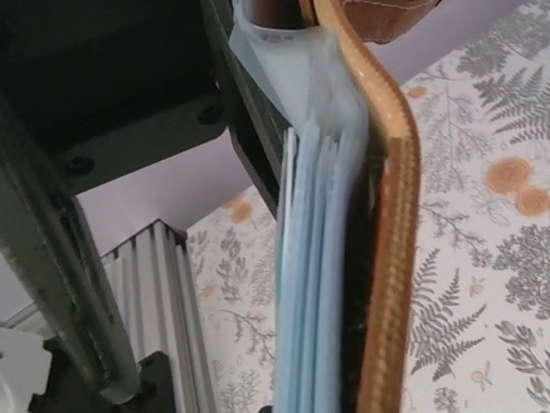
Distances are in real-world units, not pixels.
- Distance of pixel (121, 214) relative to pixel (3, 32)?
- 0.613 m.
- Tell me how far into the scene pixel (3, 32) sits, measured from the camera.
- 0.119 m.
- In three-dimensional space, how far apart are pixel (531, 324) and pixel (118, 252)?
- 0.529 m.
- Estimate depth: pixel (514, 261).
- 0.413 m.
- distance camera pixel (118, 252)
- 0.730 m.
- Please determine how far apart pixel (514, 261) and pixel (146, 27) are.
- 0.365 m.
